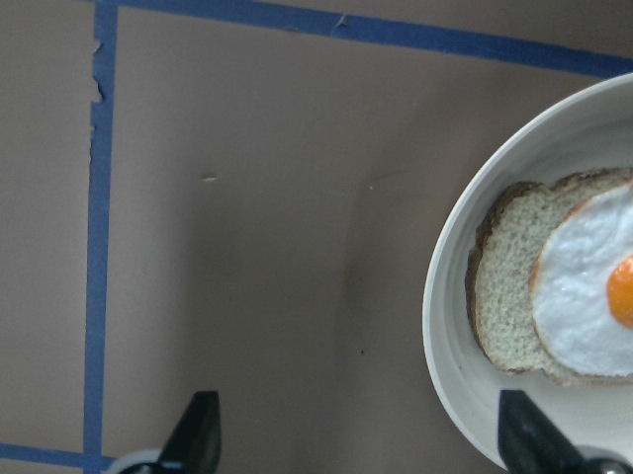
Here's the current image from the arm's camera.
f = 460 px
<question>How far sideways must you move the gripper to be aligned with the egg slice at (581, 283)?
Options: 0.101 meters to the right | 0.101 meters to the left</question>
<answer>0.101 meters to the right</answer>
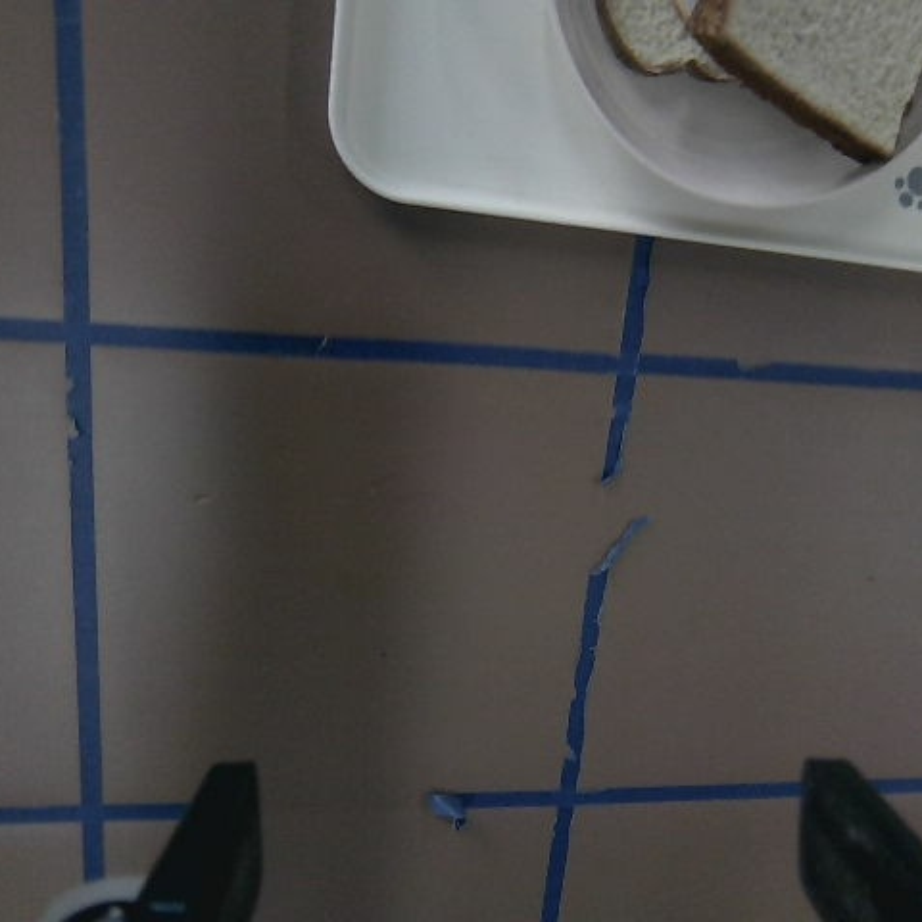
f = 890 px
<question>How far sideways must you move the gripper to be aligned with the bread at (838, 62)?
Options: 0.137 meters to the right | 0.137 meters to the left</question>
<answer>0.137 meters to the right</answer>
